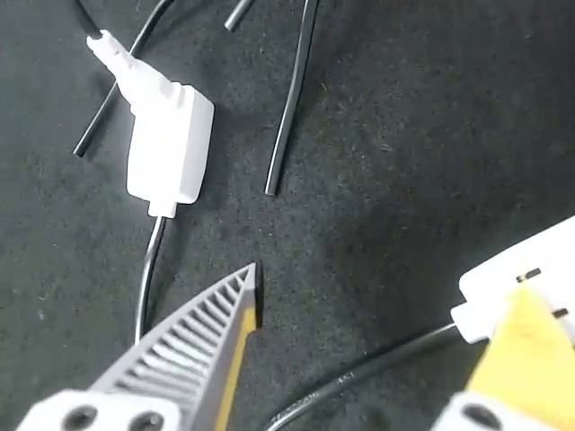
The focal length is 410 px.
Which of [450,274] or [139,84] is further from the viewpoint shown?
[139,84]

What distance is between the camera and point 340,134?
170mm

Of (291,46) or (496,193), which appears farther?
(291,46)

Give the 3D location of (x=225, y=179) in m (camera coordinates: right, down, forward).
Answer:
(-0.024, -0.014, 0.189)

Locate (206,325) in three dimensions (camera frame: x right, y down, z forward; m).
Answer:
(-0.018, 0.029, 0.104)

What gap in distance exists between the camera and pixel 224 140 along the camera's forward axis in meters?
0.190

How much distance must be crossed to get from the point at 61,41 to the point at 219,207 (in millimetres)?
150

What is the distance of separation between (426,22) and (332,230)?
90 millimetres

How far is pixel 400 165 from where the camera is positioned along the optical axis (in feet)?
0.527

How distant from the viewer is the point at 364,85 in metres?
0.168

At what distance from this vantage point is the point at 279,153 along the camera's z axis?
0.580 feet

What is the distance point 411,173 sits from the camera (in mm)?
159

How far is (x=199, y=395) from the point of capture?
0.082 m

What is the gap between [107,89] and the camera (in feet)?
0.736

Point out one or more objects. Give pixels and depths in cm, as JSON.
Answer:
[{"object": "white socket block", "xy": [526, 274], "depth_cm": 12.5}]

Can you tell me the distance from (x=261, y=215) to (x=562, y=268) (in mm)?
110

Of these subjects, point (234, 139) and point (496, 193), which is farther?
point (234, 139)

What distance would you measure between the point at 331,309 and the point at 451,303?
0.045m
